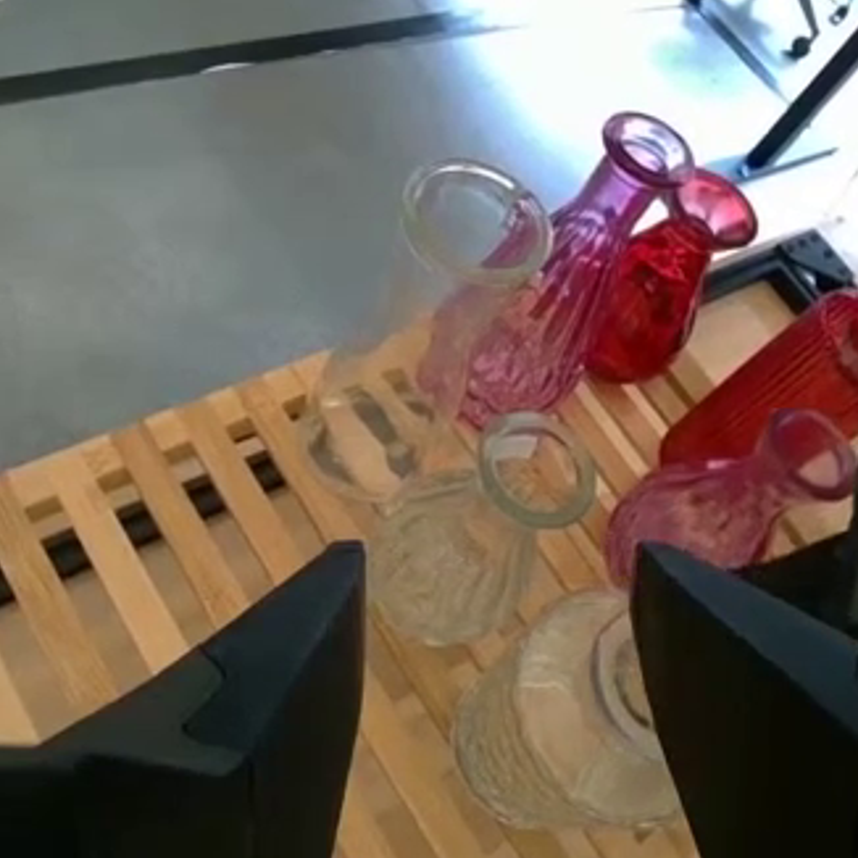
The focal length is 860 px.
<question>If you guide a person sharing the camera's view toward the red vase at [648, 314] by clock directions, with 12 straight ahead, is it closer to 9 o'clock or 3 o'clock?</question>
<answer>3 o'clock</answer>
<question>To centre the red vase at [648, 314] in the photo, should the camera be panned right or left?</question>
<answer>right</answer>
